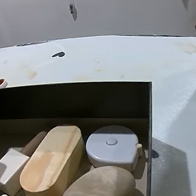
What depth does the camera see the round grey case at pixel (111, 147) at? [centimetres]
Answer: 22.1 centimetres.
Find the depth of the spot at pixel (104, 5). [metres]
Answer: 1.056 metres.
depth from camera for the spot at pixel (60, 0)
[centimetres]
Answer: 107.8 centimetres.
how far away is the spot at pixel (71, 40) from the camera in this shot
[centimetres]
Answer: 56.2 centimetres.
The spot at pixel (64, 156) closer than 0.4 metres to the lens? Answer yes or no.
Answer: Yes.
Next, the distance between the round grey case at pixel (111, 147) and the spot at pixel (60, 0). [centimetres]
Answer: 102.5 centimetres.
